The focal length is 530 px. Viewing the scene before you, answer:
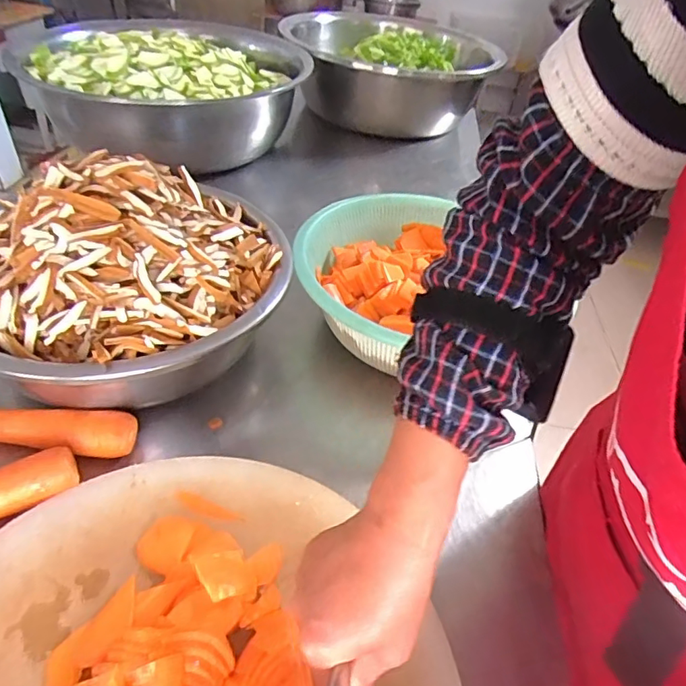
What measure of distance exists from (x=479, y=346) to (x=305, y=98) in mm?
1044

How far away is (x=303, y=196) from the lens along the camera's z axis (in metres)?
1.040

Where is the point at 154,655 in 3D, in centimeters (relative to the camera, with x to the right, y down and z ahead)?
(-12.6, 20.9, 36.4)

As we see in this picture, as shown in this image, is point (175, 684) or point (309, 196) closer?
point (175, 684)

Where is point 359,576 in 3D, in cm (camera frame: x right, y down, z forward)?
(1.0, 13.3, 30.8)

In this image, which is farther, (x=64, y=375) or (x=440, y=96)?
(x=440, y=96)

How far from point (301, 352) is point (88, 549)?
0.332 meters

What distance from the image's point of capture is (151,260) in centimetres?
51.3

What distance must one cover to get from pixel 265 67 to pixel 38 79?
0.477 m

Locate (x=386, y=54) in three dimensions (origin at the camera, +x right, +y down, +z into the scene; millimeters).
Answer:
(105, -697, 1255)

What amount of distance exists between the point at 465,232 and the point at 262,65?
3.449 ft

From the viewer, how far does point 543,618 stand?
47.1 cm

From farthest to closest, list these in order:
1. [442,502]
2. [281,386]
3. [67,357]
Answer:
[281,386], [67,357], [442,502]

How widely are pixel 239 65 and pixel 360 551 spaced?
102.7 centimetres

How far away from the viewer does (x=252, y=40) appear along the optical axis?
4.098 feet

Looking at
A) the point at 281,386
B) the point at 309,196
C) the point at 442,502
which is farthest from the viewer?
the point at 309,196

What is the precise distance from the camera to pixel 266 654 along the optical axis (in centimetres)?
38.8

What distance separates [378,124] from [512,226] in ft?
3.362

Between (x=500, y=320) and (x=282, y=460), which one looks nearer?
(x=500, y=320)

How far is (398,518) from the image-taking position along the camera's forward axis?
1.003 feet

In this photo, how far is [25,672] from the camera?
0.377m

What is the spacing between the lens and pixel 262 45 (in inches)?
47.96

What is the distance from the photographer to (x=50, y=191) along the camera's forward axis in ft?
1.670
